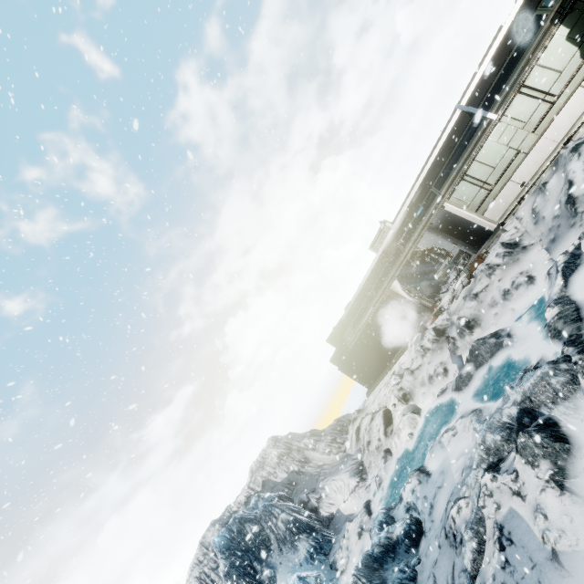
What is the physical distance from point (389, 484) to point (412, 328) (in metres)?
8.93

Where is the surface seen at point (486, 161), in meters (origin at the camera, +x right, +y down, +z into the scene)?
(8.85, -5.90, 13.26)

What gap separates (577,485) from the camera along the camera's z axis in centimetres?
516

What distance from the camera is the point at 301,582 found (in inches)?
492

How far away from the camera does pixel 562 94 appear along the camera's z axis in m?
11.3

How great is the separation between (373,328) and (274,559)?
13991 mm

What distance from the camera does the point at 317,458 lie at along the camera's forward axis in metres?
20.4

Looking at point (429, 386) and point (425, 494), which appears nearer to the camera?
point (425, 494)

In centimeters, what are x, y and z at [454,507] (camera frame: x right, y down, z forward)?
(402, 532, 720)

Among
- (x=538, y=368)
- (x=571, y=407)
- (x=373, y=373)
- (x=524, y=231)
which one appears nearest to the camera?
(x=571, y=407)

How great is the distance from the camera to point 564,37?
1068 cm

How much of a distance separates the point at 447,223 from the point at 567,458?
12163 mm

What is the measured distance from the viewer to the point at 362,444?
668 inches

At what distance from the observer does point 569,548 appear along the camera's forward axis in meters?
4.69

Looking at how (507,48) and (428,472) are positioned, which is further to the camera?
(507,48)

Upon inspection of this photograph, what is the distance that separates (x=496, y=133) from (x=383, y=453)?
1544cm

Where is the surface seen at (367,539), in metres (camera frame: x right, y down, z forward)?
(2.94, 9.66, 11.39)

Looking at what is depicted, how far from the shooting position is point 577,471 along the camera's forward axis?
531cm

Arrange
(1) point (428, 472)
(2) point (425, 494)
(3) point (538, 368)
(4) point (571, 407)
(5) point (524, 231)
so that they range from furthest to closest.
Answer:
(5) point (524, 231) > (1) point (428, 472) > (2) point (425, 494) > (3) point (538, 368) > (4) point (571, 407)

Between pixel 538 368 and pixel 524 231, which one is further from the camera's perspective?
pixel 524 231

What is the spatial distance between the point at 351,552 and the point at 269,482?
1033 centimetres

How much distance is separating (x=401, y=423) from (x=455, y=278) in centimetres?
828

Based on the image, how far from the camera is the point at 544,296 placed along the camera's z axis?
9.71 m
